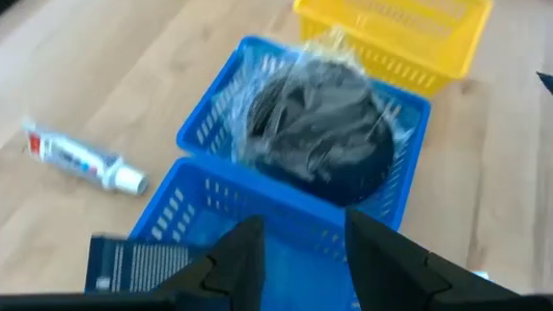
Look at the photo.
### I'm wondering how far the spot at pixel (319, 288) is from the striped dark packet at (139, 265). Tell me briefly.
0.121 m

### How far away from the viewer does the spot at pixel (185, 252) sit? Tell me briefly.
Looks like 0.194 m.

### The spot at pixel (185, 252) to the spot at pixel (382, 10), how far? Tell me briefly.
0.304 m

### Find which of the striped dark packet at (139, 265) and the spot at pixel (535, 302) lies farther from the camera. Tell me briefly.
The striped dark packet at (139, 265) is deeper.

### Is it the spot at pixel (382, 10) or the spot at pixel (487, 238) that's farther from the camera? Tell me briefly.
The spot at pixel (382, 10) sits farther back.

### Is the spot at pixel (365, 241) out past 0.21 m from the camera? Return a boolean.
false

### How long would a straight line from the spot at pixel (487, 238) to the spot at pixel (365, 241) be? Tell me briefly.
~0.229 m

